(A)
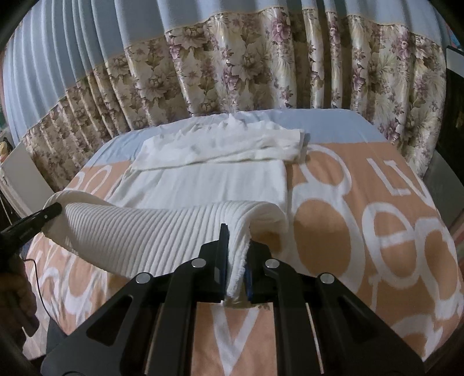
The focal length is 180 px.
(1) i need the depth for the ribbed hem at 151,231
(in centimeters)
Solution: 12.2
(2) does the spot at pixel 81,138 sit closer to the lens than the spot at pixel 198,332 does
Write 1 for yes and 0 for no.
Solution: 0
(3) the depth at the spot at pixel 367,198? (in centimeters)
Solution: 22.8
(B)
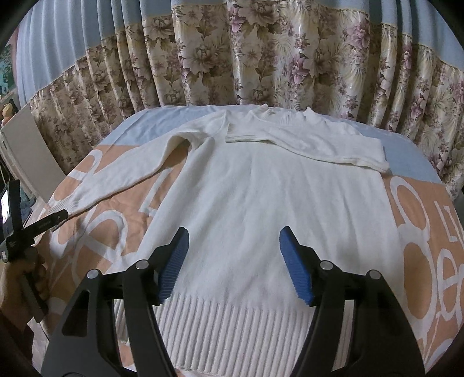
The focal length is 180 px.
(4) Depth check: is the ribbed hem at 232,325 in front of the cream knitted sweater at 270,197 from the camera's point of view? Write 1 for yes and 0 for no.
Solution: 1
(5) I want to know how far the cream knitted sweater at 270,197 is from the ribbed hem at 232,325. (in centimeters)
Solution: 17.2
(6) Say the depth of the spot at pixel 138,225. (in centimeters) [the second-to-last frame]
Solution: 12.6
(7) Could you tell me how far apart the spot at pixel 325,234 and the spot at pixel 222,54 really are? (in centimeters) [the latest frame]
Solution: 74.4
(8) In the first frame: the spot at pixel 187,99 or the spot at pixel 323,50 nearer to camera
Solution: spot at pixel 323,50
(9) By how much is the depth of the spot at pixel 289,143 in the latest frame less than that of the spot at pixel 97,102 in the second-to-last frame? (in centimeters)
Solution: 36.5
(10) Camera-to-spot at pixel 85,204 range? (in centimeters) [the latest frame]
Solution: 26.0
